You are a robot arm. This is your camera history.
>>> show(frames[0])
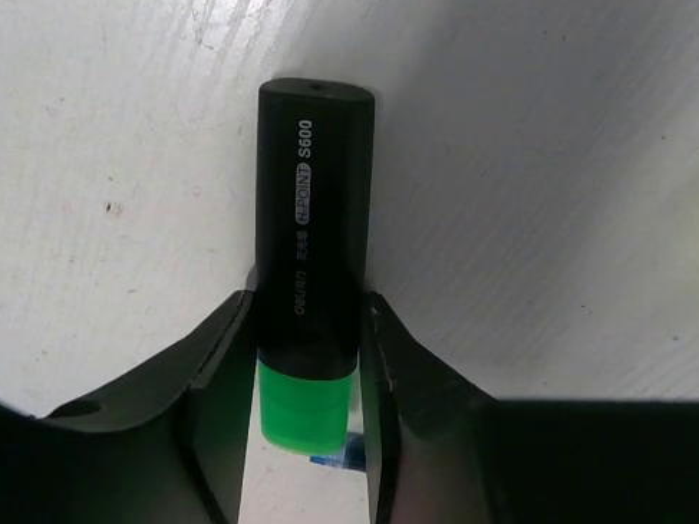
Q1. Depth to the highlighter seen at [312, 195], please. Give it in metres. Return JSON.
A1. {"value_m": 0.119}

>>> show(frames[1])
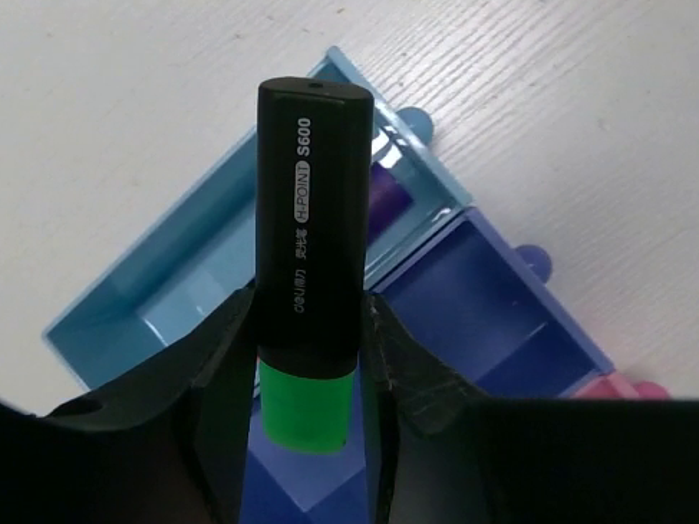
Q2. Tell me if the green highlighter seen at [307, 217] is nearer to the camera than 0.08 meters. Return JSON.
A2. {"value": false}

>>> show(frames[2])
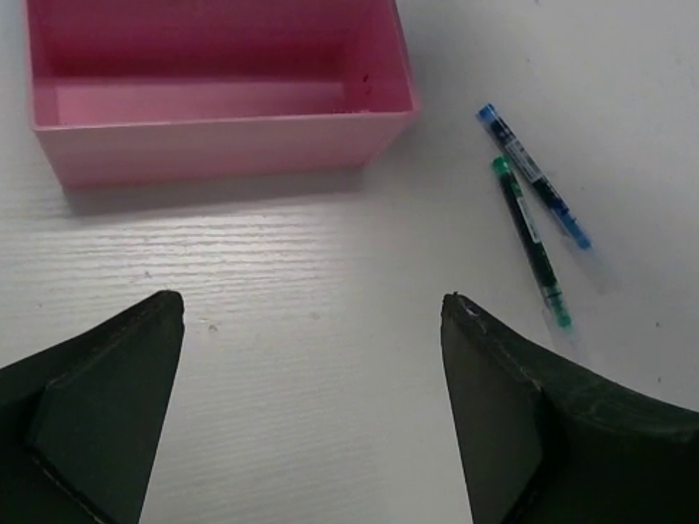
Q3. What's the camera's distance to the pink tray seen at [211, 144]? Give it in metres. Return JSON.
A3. {"value_m": 0.255}

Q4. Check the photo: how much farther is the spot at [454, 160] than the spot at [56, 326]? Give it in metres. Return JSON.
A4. {"value_m": 0.090}

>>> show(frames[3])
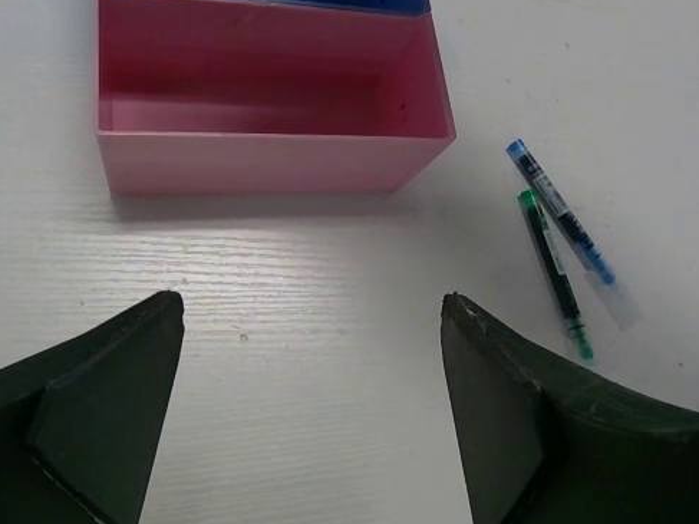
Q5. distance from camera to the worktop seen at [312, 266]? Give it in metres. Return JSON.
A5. {"value_m": 0.316}

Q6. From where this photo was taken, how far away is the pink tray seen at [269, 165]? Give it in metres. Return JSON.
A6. {"value_m": 0.279}

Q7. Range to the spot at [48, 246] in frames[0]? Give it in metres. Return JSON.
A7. {"value_m": 0.151}

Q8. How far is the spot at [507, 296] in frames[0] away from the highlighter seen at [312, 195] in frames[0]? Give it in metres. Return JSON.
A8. {"value_m": 0.059}

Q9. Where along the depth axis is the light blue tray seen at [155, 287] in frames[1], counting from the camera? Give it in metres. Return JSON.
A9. {"value_m": 0.290}

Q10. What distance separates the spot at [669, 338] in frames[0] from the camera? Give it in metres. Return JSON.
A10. {"value_m": 0.148}

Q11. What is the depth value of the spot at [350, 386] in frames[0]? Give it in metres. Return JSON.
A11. {"value_m": 0.155}

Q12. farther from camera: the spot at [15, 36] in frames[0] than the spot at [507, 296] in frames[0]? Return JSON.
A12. {"value": false}

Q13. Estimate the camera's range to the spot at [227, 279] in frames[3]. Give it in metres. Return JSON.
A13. {"value_m": 0.300}

